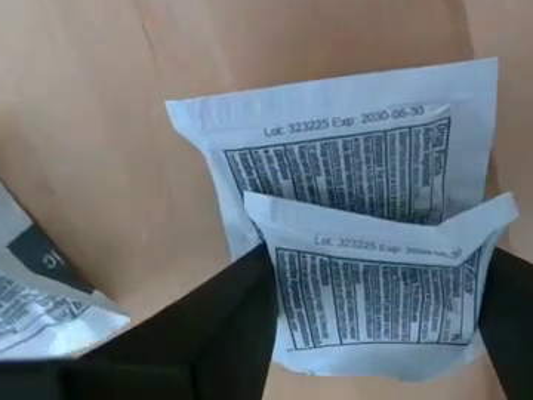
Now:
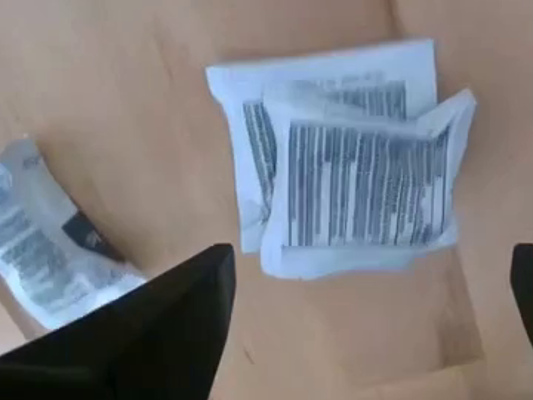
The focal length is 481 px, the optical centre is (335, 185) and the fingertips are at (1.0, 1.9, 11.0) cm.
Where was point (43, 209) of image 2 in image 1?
out of view
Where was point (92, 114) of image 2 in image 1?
[46, 96]
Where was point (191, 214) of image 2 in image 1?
[178, 228]
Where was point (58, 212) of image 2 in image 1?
[3, 226]
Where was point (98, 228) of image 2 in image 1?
[58, 246]
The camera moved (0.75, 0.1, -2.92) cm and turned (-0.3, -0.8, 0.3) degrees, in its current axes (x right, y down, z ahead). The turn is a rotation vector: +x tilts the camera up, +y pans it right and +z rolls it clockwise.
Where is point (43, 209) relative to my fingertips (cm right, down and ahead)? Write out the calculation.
In image 1: out of view, so can't triangulate
Depth by eye ~ 12.4 cm
Right of the camera = (x - centre x) * depth / focal length = (43 - 335) * 12.4 / 481 = -7.5 cm
Down from the camera = (y - centre y) * depth / focal length = (209 - 185) * 12.4 / 481 = 0.6 cm
From the fingertips = (right, down, depth) - fingertips = (-7.5, 0.6, 12.4) - (1.0, 1.9, 11.0) = (-8.5, -1.3, 1.4) cm
Would the fingertips close on that exact spot? no
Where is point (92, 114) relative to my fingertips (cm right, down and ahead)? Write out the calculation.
In image 1: (46, 96)
Lens distortion: small
With the camera's turn undone = (46, 96) rotated by (0.3, 0.8, -0.3) degrees = (54, 96)
Disparity in x = 54 - 92 = -38 px
Pixels from centre = 54 - 335 = -281 px
Depth = (focal length * move right - pixels from centre * move ahead) / disparity = (481 * 0.75 - (-281) * (-2.92)) / (-38) = (360.75 - 820.52) / (-38) = -459.77 / (-38) = 12.1 cm
Right of the camera = (x - centre x) * depth / focal length = (92 - 335) * 12.1 / 481 = -6.1 cm
Down from the camera = (y - centre y) * depth / focal length = (114 - 185) * 12.1 / 481 = -1.8 cm
From the fingertips = (right, down, depth) - fingertips = (-6.1, -1.8, 12.1) - (1.0, 1.9, 11.0) = (-7.1, -3.7, 1.1) cm
Would the fingertips close on that exact spot? no
